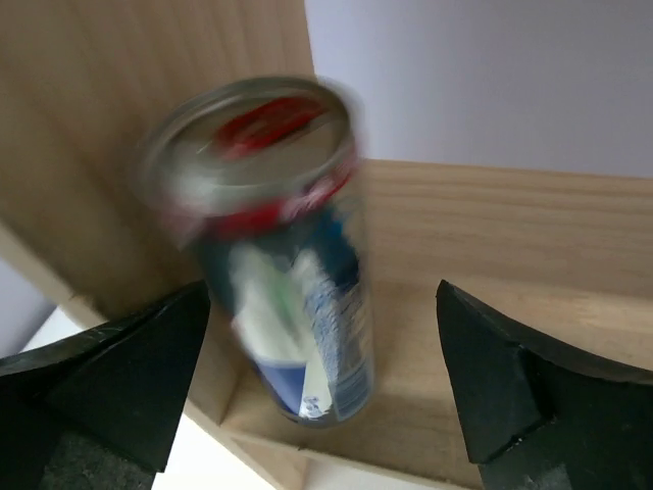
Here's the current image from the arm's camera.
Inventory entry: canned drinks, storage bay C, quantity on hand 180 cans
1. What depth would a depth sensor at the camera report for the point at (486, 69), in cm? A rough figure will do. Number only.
32
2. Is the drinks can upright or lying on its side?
Upright
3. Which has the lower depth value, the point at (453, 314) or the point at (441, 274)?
point at (453, 314)
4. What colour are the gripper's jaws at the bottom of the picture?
Black
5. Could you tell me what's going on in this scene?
A drinks can stands in the corner of a light wooden box or shelf, looking a bit blurred. Two dark gripper jaws reach in from the left and right edges of the view. Behind the wood there is a plain pale surface.
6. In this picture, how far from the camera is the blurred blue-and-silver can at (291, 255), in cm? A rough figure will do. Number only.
10
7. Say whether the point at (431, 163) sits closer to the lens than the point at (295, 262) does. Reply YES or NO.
NO
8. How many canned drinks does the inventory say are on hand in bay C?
The inventory lists 180 cans on hand in bay C.
